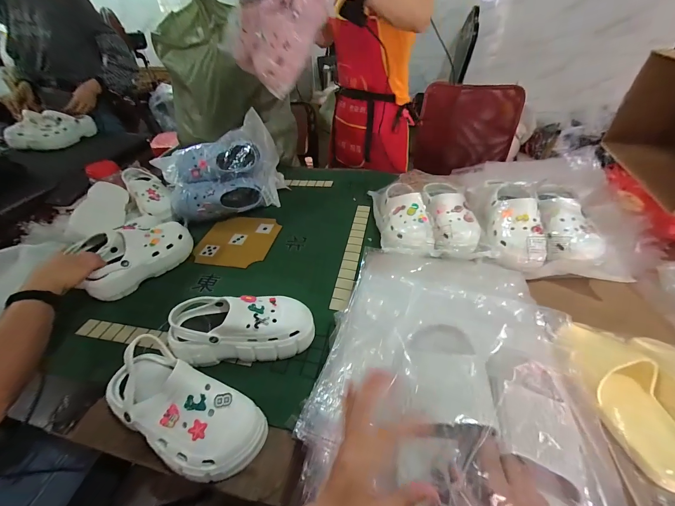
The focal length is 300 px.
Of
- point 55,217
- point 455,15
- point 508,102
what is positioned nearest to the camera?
point 55,217

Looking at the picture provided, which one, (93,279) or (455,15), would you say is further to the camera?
(455,15)

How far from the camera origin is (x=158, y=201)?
2.812 ft

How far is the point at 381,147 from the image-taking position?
99.4 centimetres

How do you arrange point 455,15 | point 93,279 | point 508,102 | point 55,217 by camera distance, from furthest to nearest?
point 455,15 > point 508,102 > point 55,217 > point 93,279

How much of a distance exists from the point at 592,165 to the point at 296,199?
84.4 centimetres

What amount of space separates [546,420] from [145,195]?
0.99 metres

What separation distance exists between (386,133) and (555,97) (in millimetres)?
1811

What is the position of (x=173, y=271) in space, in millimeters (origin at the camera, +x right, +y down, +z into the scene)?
(-410, 47, 739)

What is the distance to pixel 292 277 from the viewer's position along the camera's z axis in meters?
0.90

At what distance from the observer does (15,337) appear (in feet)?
1.58

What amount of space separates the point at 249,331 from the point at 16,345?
38.6 cm

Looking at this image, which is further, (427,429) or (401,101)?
(401,101)

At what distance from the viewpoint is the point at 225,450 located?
383mm

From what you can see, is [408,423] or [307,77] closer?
[408,423]

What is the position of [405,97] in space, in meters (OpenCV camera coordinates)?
(0.220, -0.504, 0.959)

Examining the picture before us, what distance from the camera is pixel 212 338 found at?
0.49 meters

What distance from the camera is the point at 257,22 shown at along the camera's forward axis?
69.5 centimetres

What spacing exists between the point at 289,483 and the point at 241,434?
10.1cm

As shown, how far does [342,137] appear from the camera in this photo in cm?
108.8

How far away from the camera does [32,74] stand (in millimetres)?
1241

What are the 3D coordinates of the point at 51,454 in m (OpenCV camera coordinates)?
(-0.528, 0.372, 0.546)

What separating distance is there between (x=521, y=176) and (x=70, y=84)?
1.61 m
